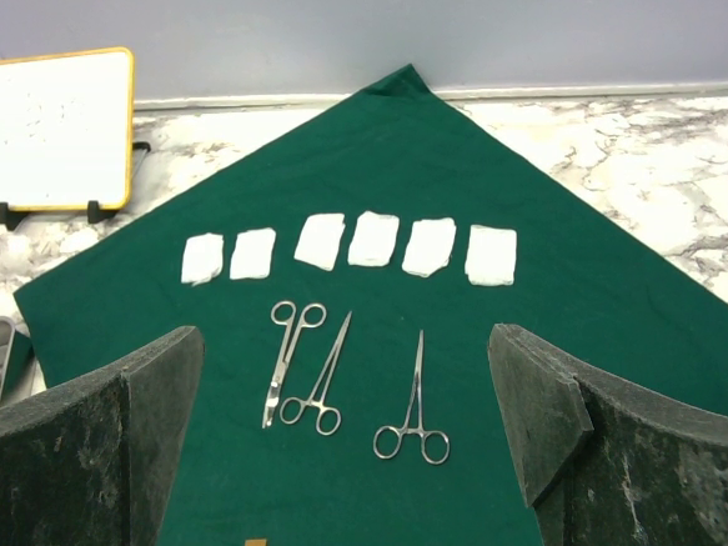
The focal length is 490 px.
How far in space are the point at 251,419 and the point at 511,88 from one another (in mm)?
536

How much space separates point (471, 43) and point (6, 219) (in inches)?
26.31

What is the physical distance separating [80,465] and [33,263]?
691 millimetres

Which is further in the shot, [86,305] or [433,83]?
[433,83]

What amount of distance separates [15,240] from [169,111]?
0.967 ft

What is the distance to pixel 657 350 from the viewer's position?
1.410ft

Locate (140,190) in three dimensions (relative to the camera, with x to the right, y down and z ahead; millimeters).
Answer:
(-315, -116, 691)

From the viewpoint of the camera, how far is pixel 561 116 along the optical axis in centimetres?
61.7

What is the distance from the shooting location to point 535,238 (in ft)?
1.705

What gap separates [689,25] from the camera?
561mm

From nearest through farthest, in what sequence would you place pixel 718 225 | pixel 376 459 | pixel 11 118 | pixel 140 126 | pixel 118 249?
pixel 376 459
pixel 718 225
pixel 118 249
pixel 11 118
pixel 140 126

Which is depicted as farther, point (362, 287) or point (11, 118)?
point (11, 118)

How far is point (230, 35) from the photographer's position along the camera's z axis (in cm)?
68.6

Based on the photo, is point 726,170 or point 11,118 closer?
point 726,170

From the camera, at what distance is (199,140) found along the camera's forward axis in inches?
28.69

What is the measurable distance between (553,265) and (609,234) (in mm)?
71

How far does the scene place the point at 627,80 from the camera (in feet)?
2.065

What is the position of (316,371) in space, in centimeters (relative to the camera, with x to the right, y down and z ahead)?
(-4.7, 9.7, 48.3)

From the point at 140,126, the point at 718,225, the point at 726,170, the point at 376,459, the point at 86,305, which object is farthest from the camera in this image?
the point at 140,126

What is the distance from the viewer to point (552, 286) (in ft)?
1.587

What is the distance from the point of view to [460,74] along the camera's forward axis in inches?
26.41

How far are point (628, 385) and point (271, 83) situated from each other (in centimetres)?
74.4

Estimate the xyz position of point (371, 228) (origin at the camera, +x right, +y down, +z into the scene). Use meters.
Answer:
(0.009, -0.052, 0.567)
